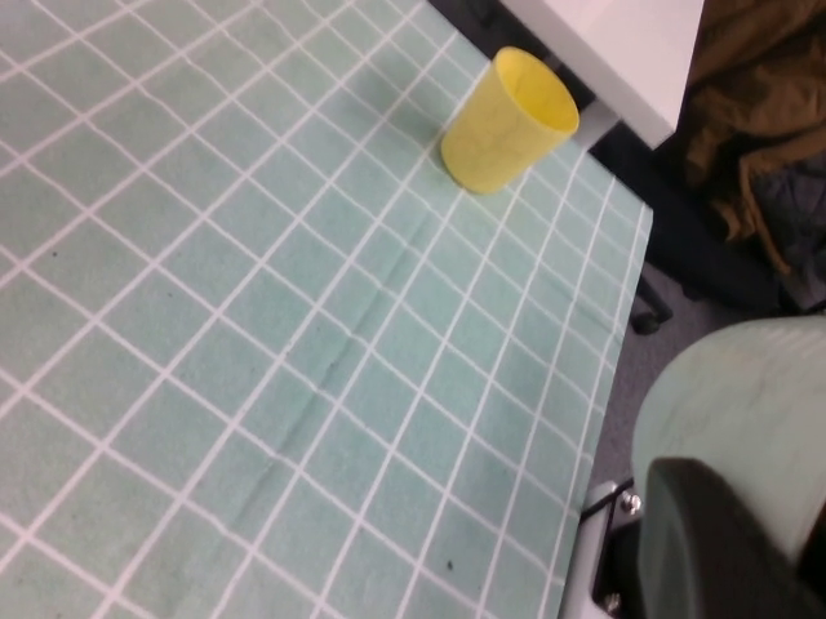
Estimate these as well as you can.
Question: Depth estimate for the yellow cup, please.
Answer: 53.3 cm

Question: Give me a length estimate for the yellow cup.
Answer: 10.5 cm

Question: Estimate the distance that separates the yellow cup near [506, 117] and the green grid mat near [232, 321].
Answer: 24.3 cm

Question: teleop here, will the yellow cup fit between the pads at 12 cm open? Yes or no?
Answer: yes

